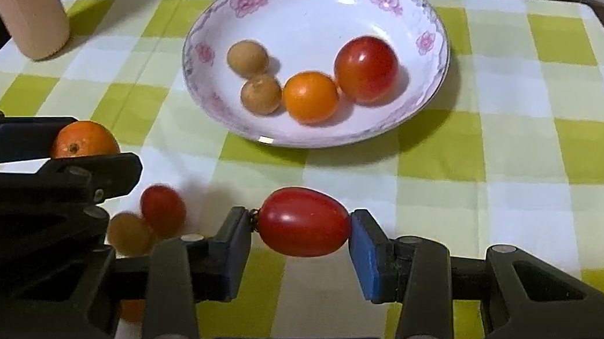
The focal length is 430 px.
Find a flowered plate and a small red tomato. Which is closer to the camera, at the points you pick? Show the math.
Flowered plate: pixel (303, 13), depth ~ 34.4 cm
Small red tomato: pixel (299, 222), depth ~ 13.5 cm
Compare the depths: 13.5 < 34.4
Closer: small red tomato
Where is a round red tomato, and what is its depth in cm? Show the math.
Pixel: (367, 63)
Edges: (348, 42), (384, 96)
Apparent span = sqrt((384 - 348)**2 + (96 - 42)**2) = 65 px
Actual span ~ 4.0 cm
Distance from the camera = focal length * actual span / apparent span = 430 * 4.0 / 65 = 26.5 cm
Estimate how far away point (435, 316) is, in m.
0.066
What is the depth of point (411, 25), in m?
0.308
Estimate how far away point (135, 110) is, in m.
0.304
